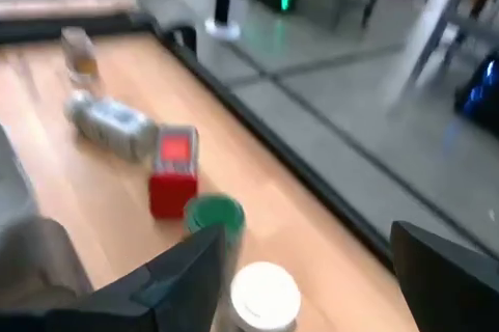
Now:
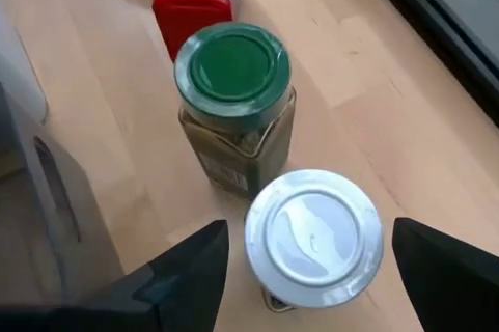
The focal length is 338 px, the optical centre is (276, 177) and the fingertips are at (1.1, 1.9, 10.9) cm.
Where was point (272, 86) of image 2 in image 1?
[236, 221]
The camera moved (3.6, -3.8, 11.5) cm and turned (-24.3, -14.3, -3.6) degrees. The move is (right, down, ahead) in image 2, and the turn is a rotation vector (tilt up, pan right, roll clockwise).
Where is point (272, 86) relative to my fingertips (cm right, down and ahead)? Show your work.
Same point in image 1: (236, 221)
Lens distortion: small
With the camera's turn undone = (236, 221) rotated by (24.3, 14.3, 3.6) degrees = (324, 74)
Parallax in x = 324 - 272 = 52 px
Pixels from centre = 324 - 276 = 48 px
Depth = (focal length * move right - pixels from centre * move ahead) / parallax = (338 * 3.6 - 48 * 11.5) / 52 = (1216.8 - 552) / 52 = 664.8 / 52 = 12.8 cm
Right of the camera = (x - centre x) * depth / focal length = (272 - 276) * 12.8 / 338 = -0.2 cm
Down from the camera = (y - centre y) * depth / focal length = (86 - 177) * 12.8 / 338 = -3.4 cm
Offset = (right, down, depth) - fingertips = (-0.2, -3.4, 12.8) - (1.1, 1.9, 10.9) = (-1.3, -5.3, 1.9) cm
Is that point where the fingertips would close? no
